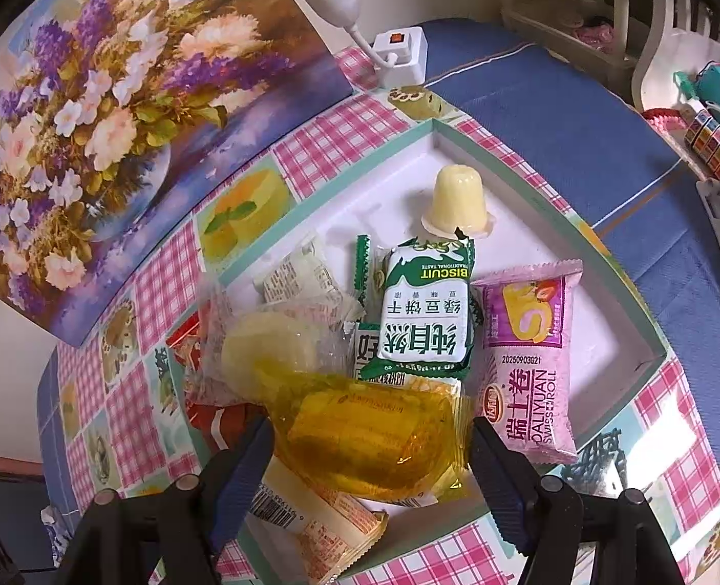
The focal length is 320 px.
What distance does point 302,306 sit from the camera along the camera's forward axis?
0.186 m

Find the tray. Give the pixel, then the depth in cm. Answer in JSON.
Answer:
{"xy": [607, 268], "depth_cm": 13.8}

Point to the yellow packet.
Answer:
(371, 434)

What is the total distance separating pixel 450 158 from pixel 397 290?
144mm

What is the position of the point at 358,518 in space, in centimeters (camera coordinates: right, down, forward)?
(-0.2, 12.4, 14.1)

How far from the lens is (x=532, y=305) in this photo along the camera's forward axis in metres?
0.136

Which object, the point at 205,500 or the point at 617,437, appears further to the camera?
the point at 617,437

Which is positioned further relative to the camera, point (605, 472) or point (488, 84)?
point (488, 84)

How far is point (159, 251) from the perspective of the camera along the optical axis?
0.343m

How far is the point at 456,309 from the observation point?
135 mm

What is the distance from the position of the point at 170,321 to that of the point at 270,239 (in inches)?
6.07

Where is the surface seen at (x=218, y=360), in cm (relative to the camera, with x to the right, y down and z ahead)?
(-8.8, 4.0, 17.8)

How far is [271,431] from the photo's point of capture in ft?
0.342

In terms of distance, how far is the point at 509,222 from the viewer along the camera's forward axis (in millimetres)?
195

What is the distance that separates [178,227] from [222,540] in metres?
0.372

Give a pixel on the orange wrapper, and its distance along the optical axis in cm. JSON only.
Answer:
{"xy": [330, 531], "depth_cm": 12.6}

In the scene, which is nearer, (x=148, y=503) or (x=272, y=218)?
(x=148, y=503)

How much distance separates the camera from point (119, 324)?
0.334 meters

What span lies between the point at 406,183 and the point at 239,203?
175mm

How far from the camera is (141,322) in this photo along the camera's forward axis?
31.0cm
